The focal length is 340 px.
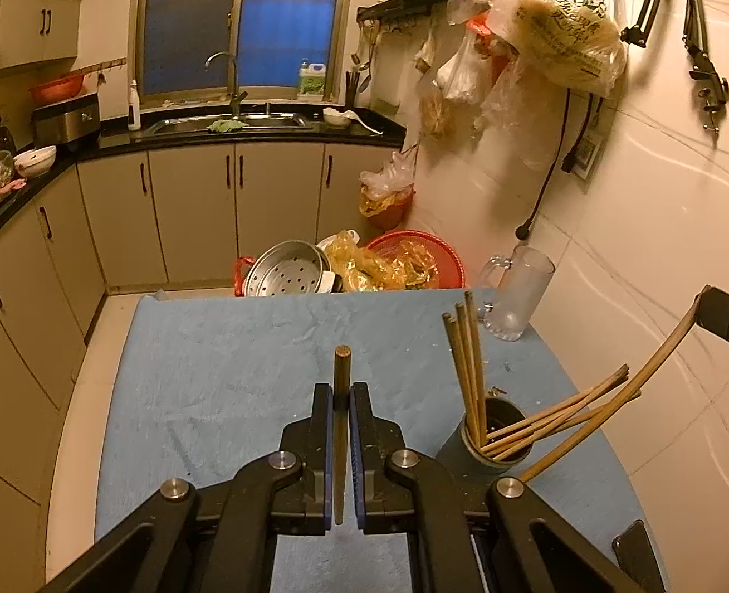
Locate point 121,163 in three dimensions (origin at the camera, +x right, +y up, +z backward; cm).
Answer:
(-96.1, 54.9, -104.5)

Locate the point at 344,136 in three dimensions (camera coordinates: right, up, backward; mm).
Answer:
(-72, 652, -1291)

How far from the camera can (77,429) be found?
857 mm

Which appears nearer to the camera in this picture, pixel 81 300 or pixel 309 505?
pixel 309 505

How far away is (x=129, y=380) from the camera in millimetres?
361

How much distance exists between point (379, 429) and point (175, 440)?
33.7cm

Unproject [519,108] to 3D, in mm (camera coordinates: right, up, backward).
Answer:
(329, 388, -581)

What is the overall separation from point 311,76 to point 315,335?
162.9 cm

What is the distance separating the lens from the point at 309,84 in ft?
5.14

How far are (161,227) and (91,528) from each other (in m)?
1.24

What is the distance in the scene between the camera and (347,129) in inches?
52.99

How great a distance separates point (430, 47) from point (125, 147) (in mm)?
1221

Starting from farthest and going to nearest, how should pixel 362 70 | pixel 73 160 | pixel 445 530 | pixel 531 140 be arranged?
pixel 362 70 > pixel 73 160 > pixel 531 140 > pixel 445 530

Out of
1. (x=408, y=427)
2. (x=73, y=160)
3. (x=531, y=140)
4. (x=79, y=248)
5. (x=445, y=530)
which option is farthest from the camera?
(x=79, y=248)

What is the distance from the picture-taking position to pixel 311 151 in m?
1.29

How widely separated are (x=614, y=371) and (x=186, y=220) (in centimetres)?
155.7

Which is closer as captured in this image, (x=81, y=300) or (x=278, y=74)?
(x=81, y=300)

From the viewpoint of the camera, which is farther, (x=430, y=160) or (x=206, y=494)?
(x=430, y=160)

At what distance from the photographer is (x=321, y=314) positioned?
1.745ft

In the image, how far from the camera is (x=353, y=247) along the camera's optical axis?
35.26 inches

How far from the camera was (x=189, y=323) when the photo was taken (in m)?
0.46

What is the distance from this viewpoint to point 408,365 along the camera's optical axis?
0.48m

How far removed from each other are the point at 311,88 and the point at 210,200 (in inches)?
33.93
